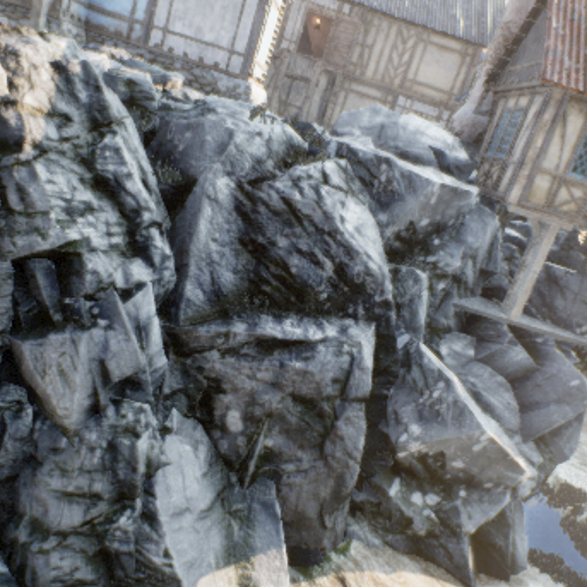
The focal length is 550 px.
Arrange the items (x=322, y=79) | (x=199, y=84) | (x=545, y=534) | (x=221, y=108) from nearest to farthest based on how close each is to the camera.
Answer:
(x=221, y=108) < (x=199, y=84) < (x=545, y=534) < (x=322, y=79)

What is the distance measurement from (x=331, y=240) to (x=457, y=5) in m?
19.8

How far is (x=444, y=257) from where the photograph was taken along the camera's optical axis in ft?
48.0

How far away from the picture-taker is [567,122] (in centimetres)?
1387

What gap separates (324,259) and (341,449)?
3.70 m

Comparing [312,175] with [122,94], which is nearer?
[122,94]

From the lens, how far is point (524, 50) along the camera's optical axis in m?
15.9

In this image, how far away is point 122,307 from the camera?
309 inches

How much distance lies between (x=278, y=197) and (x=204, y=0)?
8.20 m

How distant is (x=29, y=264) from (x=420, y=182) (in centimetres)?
899

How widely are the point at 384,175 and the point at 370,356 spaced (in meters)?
4.26

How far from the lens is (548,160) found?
14.2m

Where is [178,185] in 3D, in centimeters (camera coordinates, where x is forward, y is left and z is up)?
(962, 204, 193)

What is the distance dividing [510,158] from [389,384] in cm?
746

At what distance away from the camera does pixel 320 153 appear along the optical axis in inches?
440

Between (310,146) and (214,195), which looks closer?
(214,195)

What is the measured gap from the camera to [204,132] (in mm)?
9834

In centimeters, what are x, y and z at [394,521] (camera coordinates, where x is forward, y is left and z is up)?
(1307, -236, -531)

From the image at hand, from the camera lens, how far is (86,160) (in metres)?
7.80

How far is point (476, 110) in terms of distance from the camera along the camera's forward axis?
17.7 m

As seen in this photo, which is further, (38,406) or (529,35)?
(529,35)

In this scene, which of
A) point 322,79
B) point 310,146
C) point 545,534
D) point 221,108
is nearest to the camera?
point 221,108

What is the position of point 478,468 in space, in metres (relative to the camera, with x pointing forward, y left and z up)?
(13.48, -4.46, -4.20)
